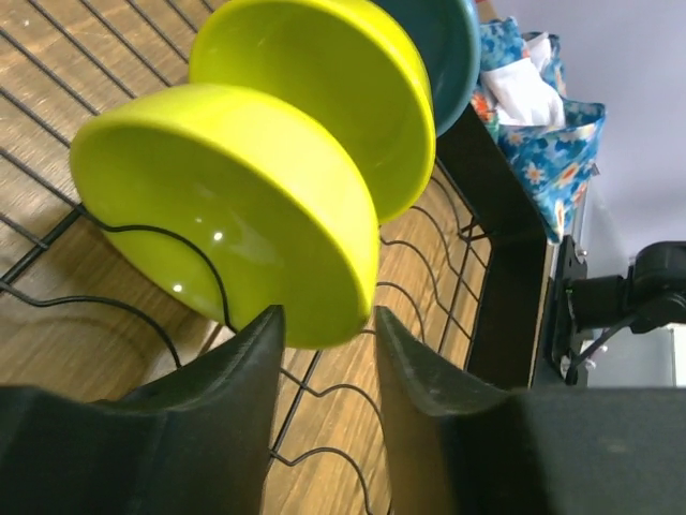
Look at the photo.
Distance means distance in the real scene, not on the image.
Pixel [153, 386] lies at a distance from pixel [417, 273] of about 26.5 centimeters.
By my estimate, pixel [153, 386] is 7.9 centimeters from the camera.
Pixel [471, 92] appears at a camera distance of 21.6 centimeters.
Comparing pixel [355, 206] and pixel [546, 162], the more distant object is pixel [546, 162].
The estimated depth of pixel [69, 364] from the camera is 16.2 centimeters.
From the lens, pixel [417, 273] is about 32.7 centimeters away.
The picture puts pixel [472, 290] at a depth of 36.4 centimeters.
